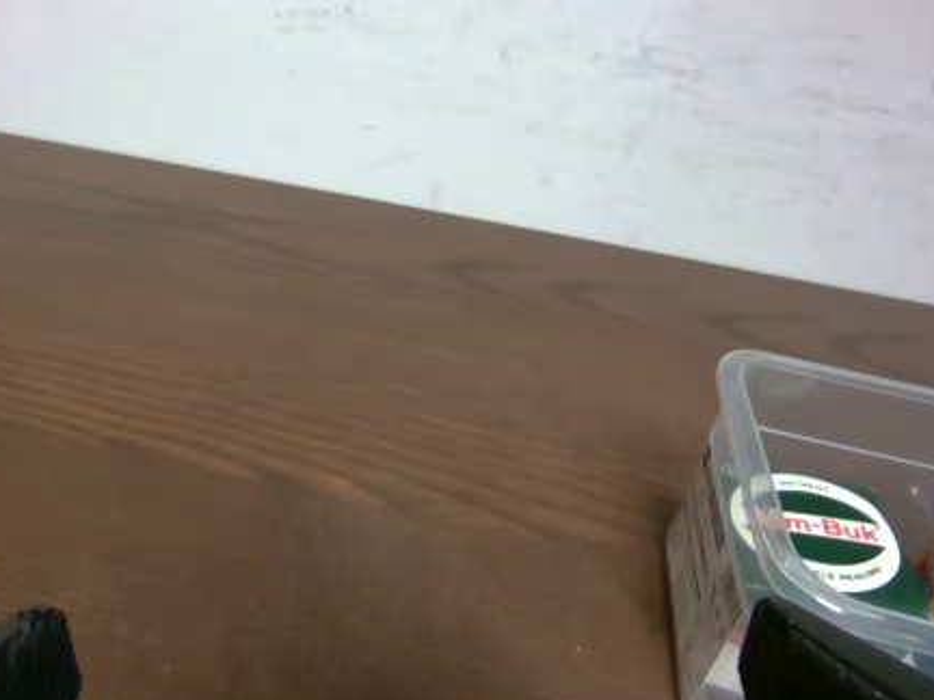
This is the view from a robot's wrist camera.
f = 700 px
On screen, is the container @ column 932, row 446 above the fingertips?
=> Yes.
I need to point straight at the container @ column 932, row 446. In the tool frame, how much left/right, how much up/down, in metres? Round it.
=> Right 0.23 metres / down 0.08 metres.
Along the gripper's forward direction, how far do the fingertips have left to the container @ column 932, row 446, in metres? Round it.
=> 0.18 metres.
